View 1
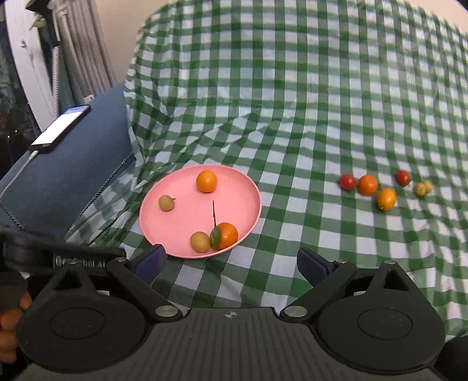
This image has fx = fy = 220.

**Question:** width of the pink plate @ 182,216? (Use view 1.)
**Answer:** The pink plate @ 182,216 is approximately 7.8 inches in width.

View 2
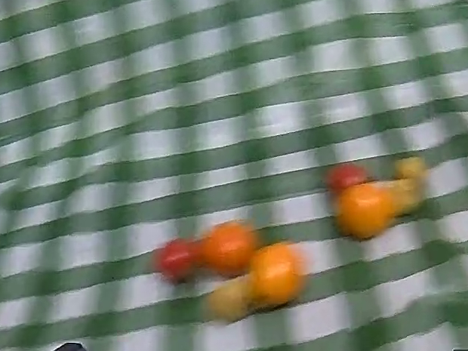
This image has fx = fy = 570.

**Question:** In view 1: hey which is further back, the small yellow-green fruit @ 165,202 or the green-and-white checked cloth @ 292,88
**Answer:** Of the small yellow-green fruit @ 165,202 and the green-and-white checked cloth @ 292,88, the one farther from the camera is the green-and-white checked cloth.

